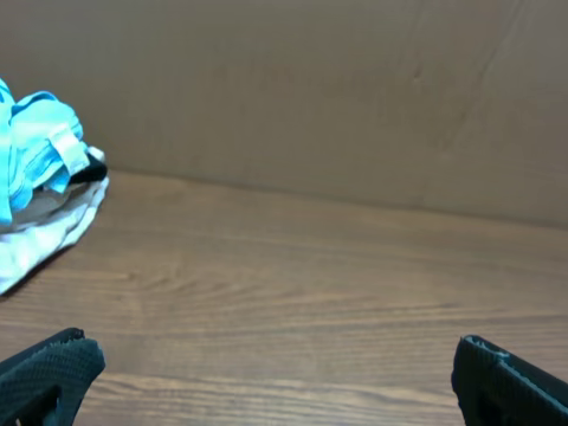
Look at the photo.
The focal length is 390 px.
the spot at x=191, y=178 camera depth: 24.4 inches.
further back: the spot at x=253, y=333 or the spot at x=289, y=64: The spot at x=289, y=64.
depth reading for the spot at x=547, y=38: 21.5 inches.
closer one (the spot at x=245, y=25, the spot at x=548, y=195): The spot at x=245, y=25.
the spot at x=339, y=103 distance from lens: 22.5 inches.
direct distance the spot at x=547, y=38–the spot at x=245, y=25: 16.7 inches.
